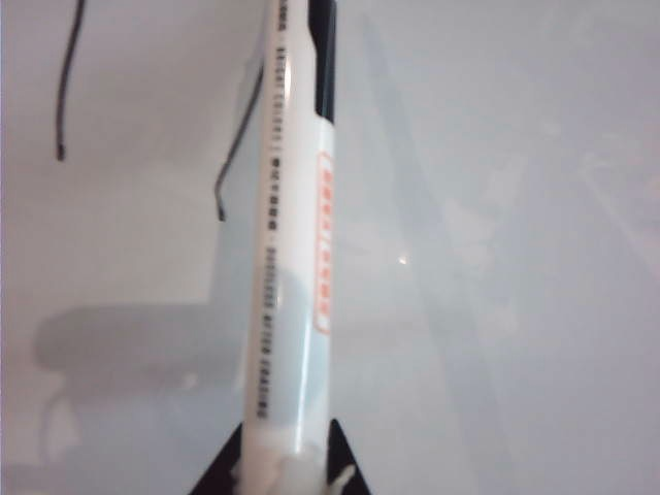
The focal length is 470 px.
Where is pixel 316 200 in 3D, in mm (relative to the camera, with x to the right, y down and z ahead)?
(-4, -8, 86)

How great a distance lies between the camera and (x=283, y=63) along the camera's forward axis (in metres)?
0.086

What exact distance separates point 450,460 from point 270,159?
0.598ft

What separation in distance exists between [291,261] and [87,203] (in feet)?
0.423

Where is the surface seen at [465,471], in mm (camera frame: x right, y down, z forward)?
(59, 103, 215)

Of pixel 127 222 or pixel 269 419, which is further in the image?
pixel 127 222

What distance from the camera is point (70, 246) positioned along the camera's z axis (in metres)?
0.186

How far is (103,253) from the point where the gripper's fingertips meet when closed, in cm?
12.7

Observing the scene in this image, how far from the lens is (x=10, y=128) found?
0.556 feet

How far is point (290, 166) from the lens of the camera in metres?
0.085

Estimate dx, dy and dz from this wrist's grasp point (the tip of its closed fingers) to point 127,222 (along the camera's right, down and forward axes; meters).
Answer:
(-0.071, -0.046, 0.084)

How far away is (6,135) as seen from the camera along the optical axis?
0.562 ft

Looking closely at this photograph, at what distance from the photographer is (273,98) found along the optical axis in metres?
0.085

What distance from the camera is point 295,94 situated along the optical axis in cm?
8.6

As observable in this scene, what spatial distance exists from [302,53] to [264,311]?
0.157 feet

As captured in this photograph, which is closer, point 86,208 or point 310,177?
point 310,177

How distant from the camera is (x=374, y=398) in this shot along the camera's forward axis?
0.682 feet

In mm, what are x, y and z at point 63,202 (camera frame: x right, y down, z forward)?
(-103, -16, 179)

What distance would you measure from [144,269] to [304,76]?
13.0 centimetres

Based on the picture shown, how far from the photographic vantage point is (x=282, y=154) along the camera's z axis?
0.277 feet
